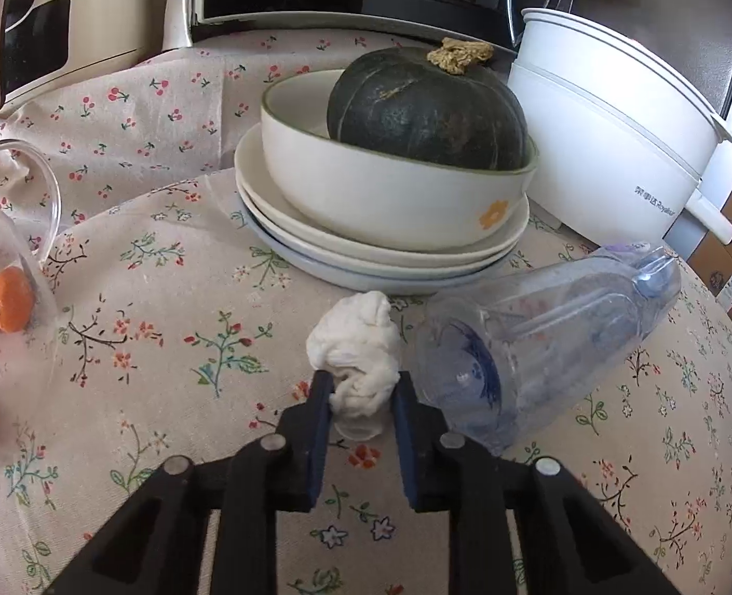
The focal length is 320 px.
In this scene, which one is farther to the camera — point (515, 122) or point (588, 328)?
point (515, 122)

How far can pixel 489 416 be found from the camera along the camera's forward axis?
9.5 cm

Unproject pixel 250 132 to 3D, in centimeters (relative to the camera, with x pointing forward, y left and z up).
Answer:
(15.9, 6.7, 9.6)

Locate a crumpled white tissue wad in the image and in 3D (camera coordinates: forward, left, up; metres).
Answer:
(357, 354), at (0.109, 0.003, -0.019)

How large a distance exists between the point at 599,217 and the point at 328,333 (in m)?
0.227

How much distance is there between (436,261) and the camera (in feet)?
0.412

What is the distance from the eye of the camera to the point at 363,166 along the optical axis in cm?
10.7

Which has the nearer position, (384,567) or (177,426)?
(384,567)

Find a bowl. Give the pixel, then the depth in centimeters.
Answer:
[391, 193], 11.3 centimeters

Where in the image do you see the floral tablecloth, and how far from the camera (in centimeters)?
[167, 307], 13.6 centimeters

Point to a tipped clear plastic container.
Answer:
(7,219)

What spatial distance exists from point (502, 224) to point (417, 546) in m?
0.141

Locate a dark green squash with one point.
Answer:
[427, 115]

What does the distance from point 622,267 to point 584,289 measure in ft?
0.175

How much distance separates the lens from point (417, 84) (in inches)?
4.09

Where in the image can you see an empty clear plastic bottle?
[541,338]

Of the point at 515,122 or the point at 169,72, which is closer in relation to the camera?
the point at 515,122

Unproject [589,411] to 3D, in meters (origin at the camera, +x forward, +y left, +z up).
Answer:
(0.130, -0.118, -0.059)

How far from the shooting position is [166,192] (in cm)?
18.9

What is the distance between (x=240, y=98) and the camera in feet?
0.676

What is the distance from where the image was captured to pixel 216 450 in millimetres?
101

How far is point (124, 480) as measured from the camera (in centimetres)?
8.2

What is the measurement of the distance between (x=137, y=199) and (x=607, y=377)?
33.2 cm
